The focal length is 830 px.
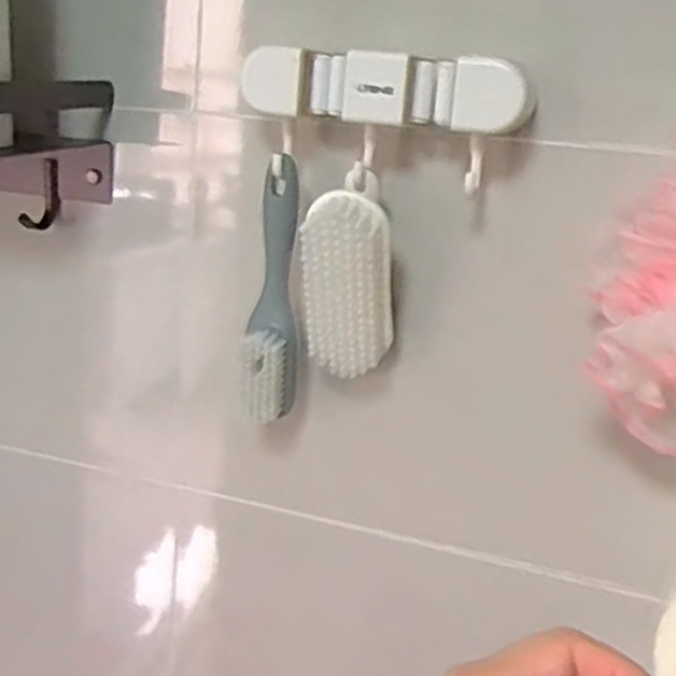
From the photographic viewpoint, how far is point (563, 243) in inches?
22.14

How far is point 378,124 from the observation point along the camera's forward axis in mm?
529

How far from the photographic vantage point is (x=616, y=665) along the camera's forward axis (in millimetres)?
290

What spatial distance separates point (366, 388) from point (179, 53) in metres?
0.298

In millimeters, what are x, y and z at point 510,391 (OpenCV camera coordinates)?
(125, 38, 614)

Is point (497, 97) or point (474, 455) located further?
point (474, 455)

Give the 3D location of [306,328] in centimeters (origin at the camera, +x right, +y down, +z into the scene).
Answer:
(-2.2, -0.7, 56.7)

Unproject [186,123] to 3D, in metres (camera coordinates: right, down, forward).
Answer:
(-0.125, -0.178, 0.677)

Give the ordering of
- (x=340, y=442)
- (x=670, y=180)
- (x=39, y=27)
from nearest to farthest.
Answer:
(x=670, y=180) < (x=39, y=27) < (x=340, y=442)

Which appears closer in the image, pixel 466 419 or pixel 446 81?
pixel 446 81

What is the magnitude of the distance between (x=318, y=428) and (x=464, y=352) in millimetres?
127

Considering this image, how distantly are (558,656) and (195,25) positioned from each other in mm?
522

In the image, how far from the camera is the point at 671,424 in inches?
20.15

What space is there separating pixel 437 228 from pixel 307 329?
4.50 inches

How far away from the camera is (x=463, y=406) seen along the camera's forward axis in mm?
624

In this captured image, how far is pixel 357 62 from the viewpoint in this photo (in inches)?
19.89

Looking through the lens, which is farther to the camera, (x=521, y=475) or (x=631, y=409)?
(x=521, y=475)

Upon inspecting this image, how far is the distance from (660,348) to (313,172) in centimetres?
26.3

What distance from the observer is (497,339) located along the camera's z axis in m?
0.601

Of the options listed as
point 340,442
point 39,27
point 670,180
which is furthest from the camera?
point 340,442

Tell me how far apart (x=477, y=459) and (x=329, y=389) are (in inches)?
4.82

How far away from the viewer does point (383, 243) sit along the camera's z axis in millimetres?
523

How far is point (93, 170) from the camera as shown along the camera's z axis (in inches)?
24.76
